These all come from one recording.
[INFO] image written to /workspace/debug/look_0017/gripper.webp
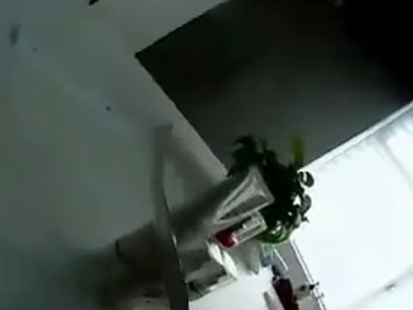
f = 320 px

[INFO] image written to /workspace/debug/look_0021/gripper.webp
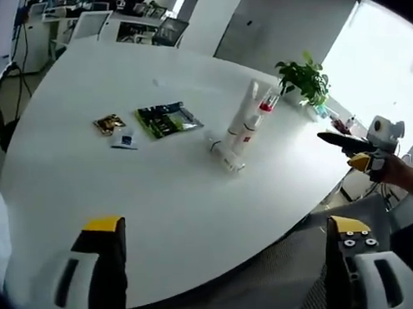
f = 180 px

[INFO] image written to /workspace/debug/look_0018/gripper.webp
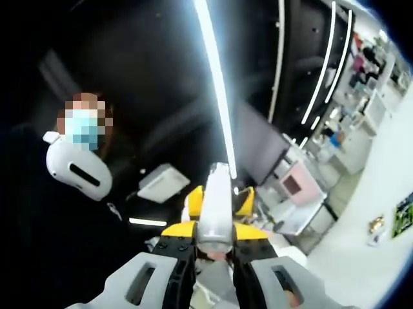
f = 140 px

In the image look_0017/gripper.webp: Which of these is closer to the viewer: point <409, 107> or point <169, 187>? point <169, 187>
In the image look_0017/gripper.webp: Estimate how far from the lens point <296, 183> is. 104 centimeters
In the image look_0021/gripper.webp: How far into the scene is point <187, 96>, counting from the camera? 58 centimeters
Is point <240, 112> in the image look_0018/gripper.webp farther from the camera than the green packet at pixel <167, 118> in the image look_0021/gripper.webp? yes
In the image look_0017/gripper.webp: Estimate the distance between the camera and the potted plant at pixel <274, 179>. 104 centimeters
